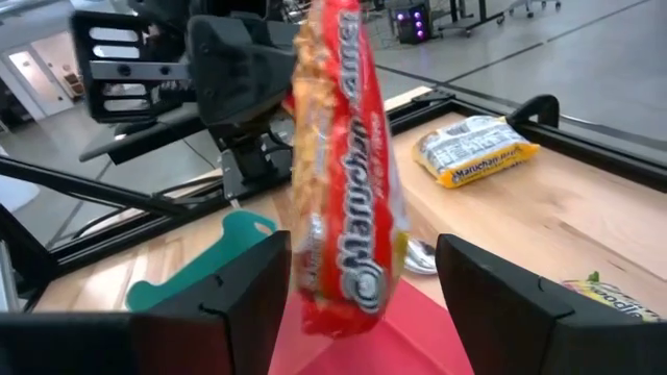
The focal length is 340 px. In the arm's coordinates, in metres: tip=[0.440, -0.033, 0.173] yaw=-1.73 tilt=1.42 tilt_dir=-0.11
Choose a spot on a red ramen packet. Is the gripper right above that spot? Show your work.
Red ramen packet: pixel (350, 220)
Spot straight below the gripper: (366, 246)
Offset right in the picture ≈ -0.001 m
Offset up in the picture ≈ -0.003 m
Picture right, in the arm's axes = (cos(yaw), sin(yaw)) = (cos(-1.73), sin(-1.73)) = (-0.159, -0.987)
Picture up, in the arm's axes = (-sin(yaw), cos(yaw)) = (0.987, -0.159)
Move = offset right × picture right + offset up × picture up = -0.001 × (-0.159, -0.987) + (-0.003) × (0.987, -0.159) = (-0.003, 0.001) m
Target = tip + move = (0.440, -0.033) + (-0.003, 0.001) = (0.437, -0.032) m
Length of the move = √((-0.003)² + 0.001²) = 0.003 m
Lined up (within 0.02 m)? 0.003 < 0.02, so yes
